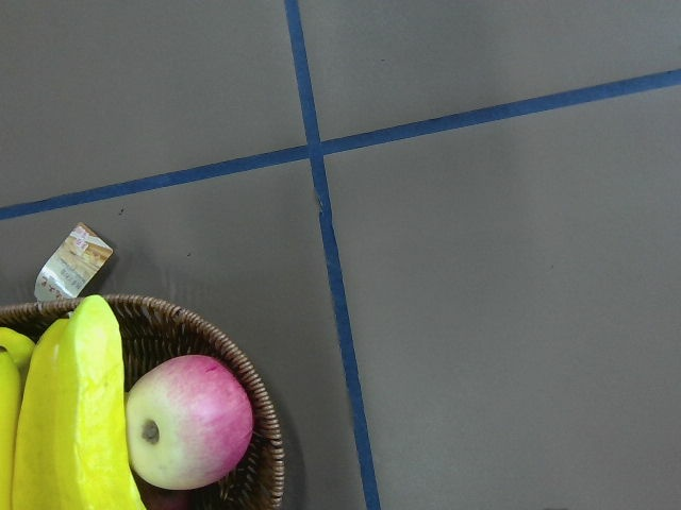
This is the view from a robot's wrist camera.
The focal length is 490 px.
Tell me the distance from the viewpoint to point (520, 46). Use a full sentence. Point (520, 46) appears at a camera distance of 34.1 cm.
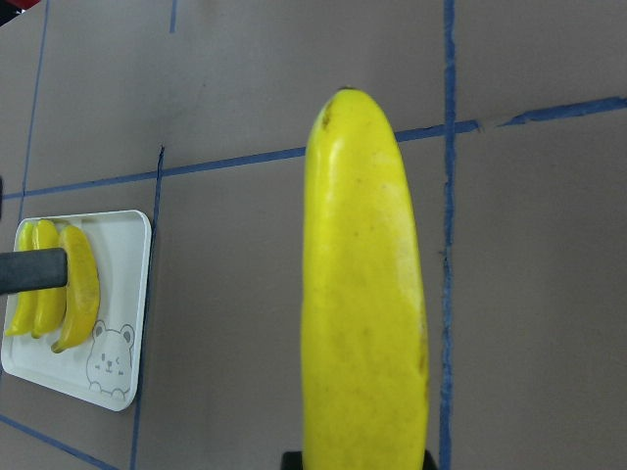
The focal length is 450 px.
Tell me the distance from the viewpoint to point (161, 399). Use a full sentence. Point (161, 399) appears at a camera distance of 56.4 cm.
